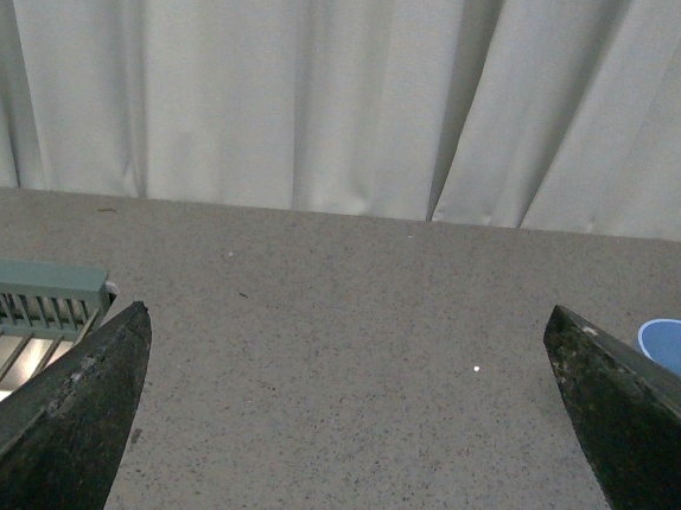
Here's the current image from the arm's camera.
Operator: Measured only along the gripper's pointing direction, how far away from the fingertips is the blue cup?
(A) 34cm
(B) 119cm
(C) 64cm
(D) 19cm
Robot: (D)
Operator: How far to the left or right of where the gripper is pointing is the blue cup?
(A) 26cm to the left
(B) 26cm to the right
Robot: (B)
